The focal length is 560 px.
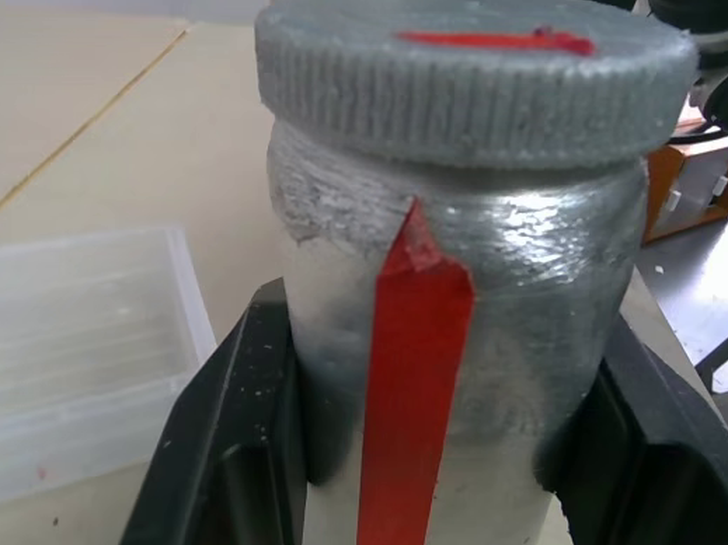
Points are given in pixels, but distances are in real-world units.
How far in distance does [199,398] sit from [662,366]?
5.7 cm

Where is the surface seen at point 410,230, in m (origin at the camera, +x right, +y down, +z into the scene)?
(0.005, -0.004, 0.055)

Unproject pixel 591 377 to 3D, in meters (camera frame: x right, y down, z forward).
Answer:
(0.028, 0.013, 0.067)

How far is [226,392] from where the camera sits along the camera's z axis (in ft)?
0.215

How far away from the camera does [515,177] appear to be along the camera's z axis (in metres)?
0.053

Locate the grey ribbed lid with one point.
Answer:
[477,76]

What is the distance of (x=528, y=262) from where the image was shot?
5.6 cm

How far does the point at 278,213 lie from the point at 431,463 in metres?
0.034

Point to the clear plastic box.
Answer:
[58,357]

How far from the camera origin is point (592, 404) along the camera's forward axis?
6.9cm

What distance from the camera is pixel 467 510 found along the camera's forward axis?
0.237 ft

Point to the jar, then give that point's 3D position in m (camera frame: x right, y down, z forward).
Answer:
[456, 338], at (0.009, 0.007, 0.057)

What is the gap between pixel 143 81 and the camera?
461 millimetres

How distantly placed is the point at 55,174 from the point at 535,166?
35.9 cm

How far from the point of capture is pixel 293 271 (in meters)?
0.065

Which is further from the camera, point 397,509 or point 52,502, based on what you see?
point 52,502

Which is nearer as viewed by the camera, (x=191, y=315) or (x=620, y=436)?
(x=620, y=436)

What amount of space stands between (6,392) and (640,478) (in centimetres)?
21.4

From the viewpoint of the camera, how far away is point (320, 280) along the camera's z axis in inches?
2.43
